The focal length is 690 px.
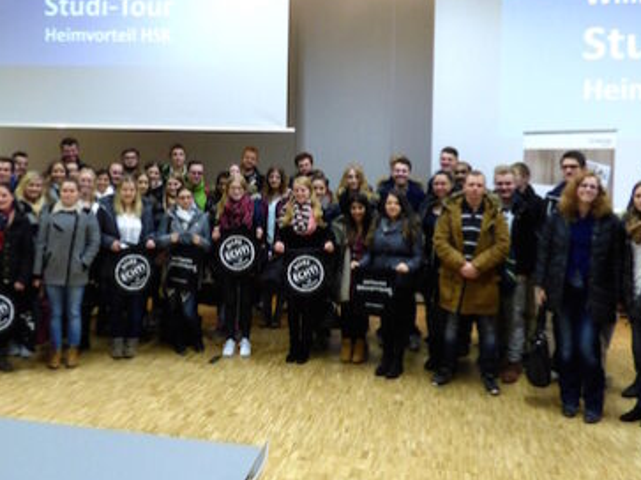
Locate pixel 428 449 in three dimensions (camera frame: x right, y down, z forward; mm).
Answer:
(578, 1134, 3835)

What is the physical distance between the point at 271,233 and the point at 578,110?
2.80 m

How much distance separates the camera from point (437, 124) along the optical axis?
6.35m

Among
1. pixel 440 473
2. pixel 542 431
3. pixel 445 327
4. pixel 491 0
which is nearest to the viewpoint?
pixel 440 473

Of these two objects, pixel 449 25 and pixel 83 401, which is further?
pixel 449 25

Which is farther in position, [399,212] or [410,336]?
[410,336]

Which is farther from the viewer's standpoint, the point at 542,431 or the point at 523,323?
the point at 523,323

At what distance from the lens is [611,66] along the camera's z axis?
5863mm

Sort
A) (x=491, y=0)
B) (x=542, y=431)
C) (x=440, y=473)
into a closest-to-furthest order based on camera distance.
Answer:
(x=440, y=473)
(x=542, y=431)
(x=491, y=0)

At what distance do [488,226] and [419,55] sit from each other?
14.4 ft

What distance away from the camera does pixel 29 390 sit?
452 centimetres

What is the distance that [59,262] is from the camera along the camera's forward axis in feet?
16.0

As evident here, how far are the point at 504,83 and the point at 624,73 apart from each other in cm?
94

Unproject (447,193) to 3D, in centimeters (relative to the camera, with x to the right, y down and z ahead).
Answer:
(98, -36, 541)

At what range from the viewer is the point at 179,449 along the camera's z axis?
1.77 m

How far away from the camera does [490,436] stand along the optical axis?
4.08 metres

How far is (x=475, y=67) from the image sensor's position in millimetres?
6256

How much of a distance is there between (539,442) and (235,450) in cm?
275

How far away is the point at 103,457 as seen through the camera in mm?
1703

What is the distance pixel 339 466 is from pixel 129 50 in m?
4.56

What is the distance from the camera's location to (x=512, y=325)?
5218mm

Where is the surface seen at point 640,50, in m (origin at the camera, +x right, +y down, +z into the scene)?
(2.59, -1.55, 5.79)

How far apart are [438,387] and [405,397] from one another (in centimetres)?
38
